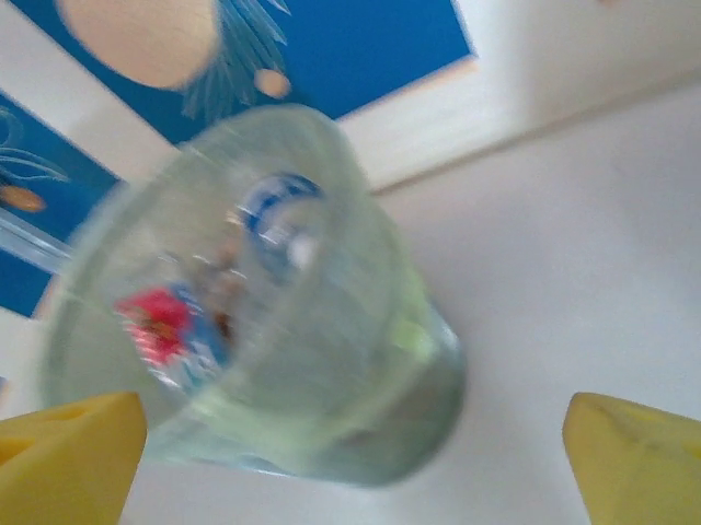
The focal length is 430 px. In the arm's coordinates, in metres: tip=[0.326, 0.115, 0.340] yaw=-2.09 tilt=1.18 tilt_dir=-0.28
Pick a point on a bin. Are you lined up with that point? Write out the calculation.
Bin: at (362, 383)
Spot straight below the gripper: below the picture
Gap right in the picture ≈ -0.068 m
Gap up in the picture ≈ 0.064 m
Picture right, in the arm's axes = (cos(yaw), sin(yaw)) = (cos(-2.09), sin(-2.09)) = (-0.496, -0.868)
Picture up, in the arm's axes = (-sin(yaw), cos(yaw)) = (0.868, -0.496)
Move = gap right × picture right + gap up × picture up = -0.068 × (-0.496, -0.868) + 0.064 × (0.868, -0.496) = (0.089, 0.027) m
Goal = tip + move = (0.326, 0.115) + (0.089, 0.027) = (0.415, 0.142) m
Distance to move = √(0.089² + 0.027²) = 0.093 m
Lined up (within 0.02 m)? 0.093 ≥ 0.02, so no
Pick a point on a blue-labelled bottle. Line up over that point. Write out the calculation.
Blue-labelled bottle: at (276, 203)
Spot straight below the gripper: below the picture
Gap right in the picture ≈ -0.101 m
Gap up in the picture ≈ 0.174 m
Picture right, in the arm's axes = (cos(yaw), sin(yaw)) = (cos(-2.09), sin(-2.09)) = (-0.496, -0.868)
Picture up, in the arm's axes = (-sin(yaw), cos(yaw)) = (0.868, -0.496)
Move = gap right × picture right + gap up × picture up = -0.101 × (-0.496, -0.868) + 0.174 × (0.868, -0.496) = (0.201, 0.001) m
Goal = tip + move = (0.326, 0.115) + (0.201, 0.001) = (0.527, 0.116) m
Distance to move = √(0.201² + 0.001²) = 0.201 m
Lined up before the move (within 0.02 m)? 0.201 ≥ 0.02, so no
